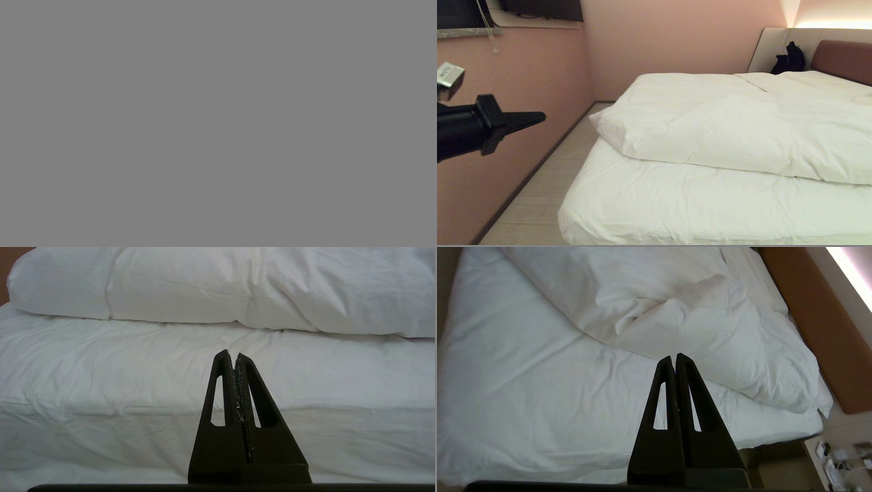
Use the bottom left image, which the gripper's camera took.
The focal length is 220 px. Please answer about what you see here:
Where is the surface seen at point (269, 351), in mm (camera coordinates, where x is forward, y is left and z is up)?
(414, -96, 35)

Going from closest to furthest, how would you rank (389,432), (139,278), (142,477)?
(389,432) < (139,278) < (142,477)

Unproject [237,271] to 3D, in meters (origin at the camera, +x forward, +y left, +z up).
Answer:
(0.391, -0.036, 0.177)

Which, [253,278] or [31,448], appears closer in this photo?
[253,278]

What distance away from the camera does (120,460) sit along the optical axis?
45.4 cm

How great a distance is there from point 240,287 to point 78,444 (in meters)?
0.430

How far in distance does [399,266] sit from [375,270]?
33 millimetres

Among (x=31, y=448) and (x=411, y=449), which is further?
(x=31, y=448)

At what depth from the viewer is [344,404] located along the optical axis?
0.359 metres

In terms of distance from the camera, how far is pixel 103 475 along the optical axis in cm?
48.8

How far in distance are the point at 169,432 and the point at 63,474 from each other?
0.299 m

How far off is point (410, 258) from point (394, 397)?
0.709 ft

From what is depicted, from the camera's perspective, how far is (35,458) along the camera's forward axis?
470 mm

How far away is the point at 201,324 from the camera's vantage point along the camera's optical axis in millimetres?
506

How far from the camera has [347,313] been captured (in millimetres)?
379

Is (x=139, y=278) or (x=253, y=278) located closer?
(x=253, y=278)

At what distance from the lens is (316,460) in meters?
0.421

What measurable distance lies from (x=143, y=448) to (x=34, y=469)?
0.910 feet

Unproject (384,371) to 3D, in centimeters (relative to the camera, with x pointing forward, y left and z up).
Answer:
(38.5, -29.5, -0.2)

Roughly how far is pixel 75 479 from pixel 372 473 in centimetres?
62.7

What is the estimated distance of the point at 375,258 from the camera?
0.344m

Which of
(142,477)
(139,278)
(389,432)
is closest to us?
(389,432)

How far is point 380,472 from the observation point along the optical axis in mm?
436
